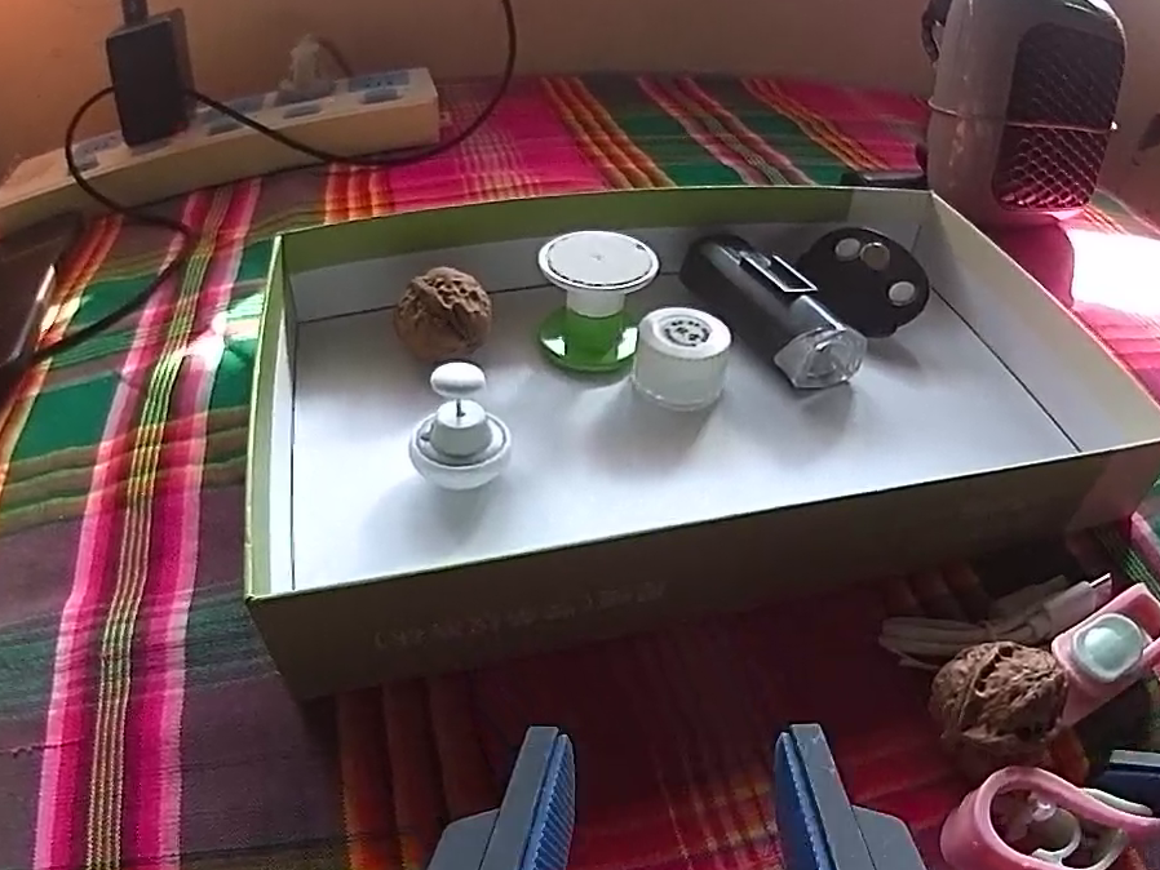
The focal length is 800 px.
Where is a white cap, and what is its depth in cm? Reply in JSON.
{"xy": [681, 356], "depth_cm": 21.1}
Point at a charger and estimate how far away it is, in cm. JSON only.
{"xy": [150, 79], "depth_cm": 28.3}
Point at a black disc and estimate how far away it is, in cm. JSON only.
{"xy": [866, 275], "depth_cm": 25.5}
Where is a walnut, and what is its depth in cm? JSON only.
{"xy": [443, 307], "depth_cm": 21.1}
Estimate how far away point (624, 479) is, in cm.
20.4
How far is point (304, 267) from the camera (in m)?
0.22
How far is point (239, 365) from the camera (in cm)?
22.2
